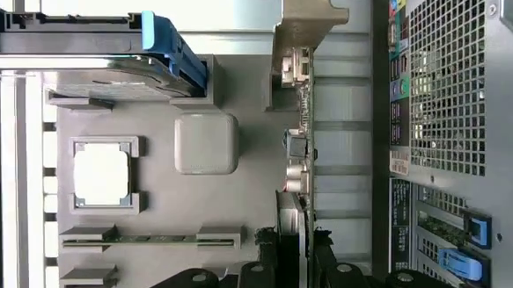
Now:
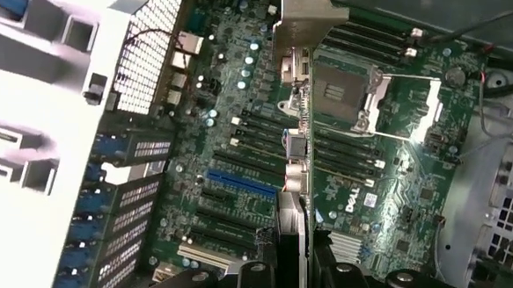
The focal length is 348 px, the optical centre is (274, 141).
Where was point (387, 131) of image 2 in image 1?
out of view
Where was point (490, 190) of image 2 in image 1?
out of view
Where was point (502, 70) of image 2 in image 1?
out of view
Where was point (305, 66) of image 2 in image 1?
moved
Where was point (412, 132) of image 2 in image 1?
out of view
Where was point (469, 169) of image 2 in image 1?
out of view
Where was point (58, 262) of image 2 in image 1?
out of view
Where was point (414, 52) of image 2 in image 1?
out of view
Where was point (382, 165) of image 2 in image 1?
out of view
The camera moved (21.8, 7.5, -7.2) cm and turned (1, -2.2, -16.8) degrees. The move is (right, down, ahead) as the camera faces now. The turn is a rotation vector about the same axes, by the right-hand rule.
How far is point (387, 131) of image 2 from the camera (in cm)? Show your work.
In image 1: out of view, so can't triangulate
Estimated depth ≈ 35.4 cm
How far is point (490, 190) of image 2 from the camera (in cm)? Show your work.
In image 1: out of view, so can't triangulate
Estimated depth ≈ 36.8 cm
